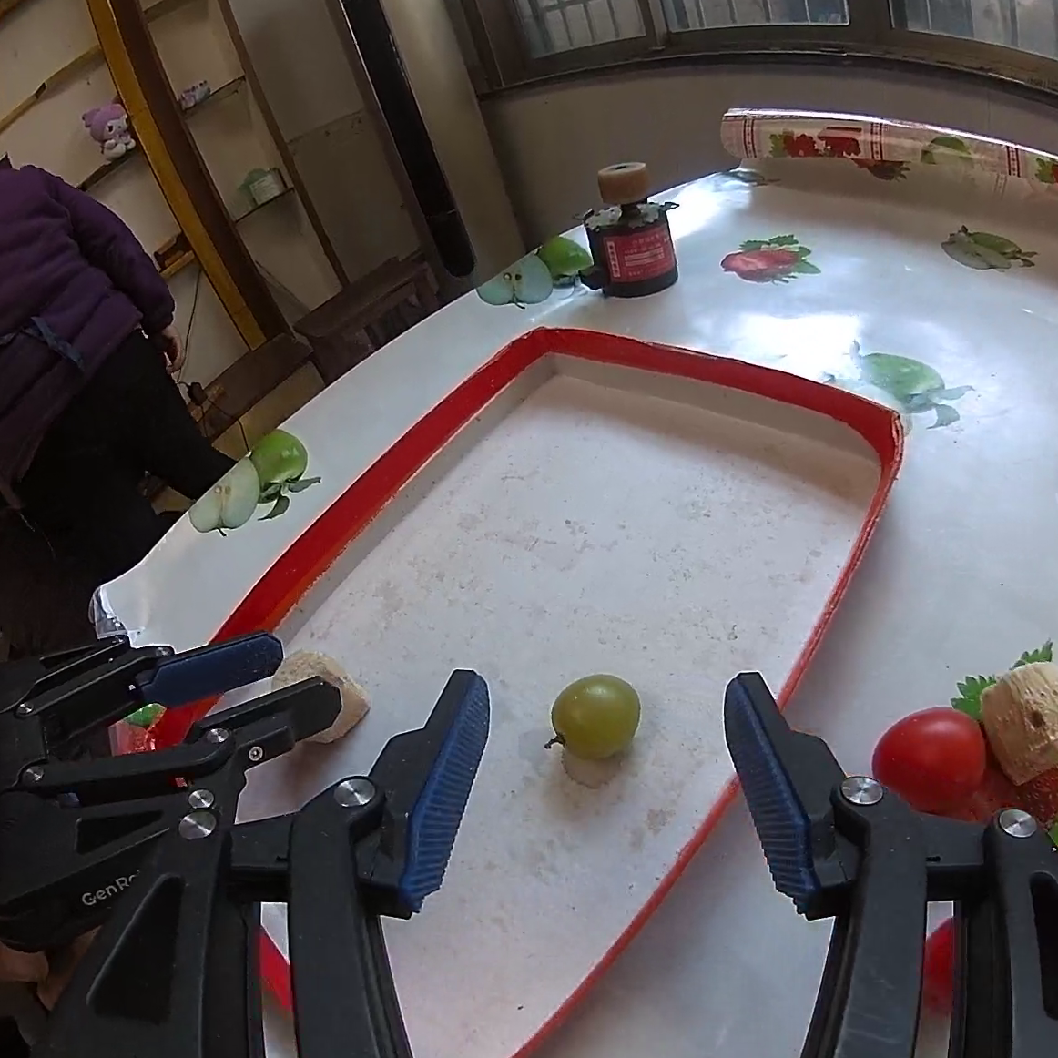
Input: Suppose someone at the camera is told the red tomato at (930, 757) is leftward of the green grape at (595, 716). Were they told the truth?
Output: no
Input: If someone behind the camera can't find the red tomato at (930, 757), should I say check to the right or left of the green grape at (595, 716)?
Output: right
